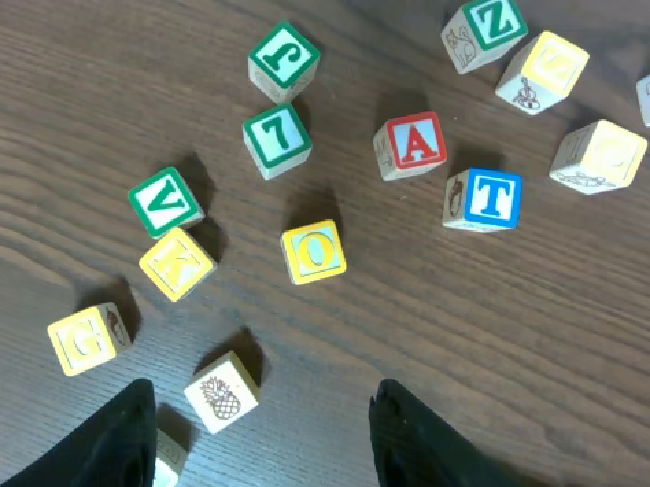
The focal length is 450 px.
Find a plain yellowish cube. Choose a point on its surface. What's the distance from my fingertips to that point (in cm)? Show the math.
Where the fingertips would meet: pixel (255, 405), depth ≈ 9.5 cm
Plain yellowish cube: pixel (89, 338), depth ≈ 24.0 cm
Forward = object depth − fingertip depth = 24.0 − 9.5 = 14.5 cm
Right of the fingertips ≈ -9.1 cm
Down from the fingertips ≈ 1.5 cm
Distance = √(forward² + right² + down²) = √(14.5² + (-9.1)² + 1.5²) = 17.2 cm
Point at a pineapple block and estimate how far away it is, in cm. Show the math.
Position in the image: (221, 391)
Opposite edges: (196, 410), (249, 375)
Size in the image = √((249 − 196)² + (410 − 375)²) = 64 px
Physical size ≈ 3.3 cm
Depth = focal length × physical size ÷ size in the image = 450 × 3.3 ÷ 64 = 23.2 cm
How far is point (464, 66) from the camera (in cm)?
27.0
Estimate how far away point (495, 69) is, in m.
0.278
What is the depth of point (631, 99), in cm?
27.8
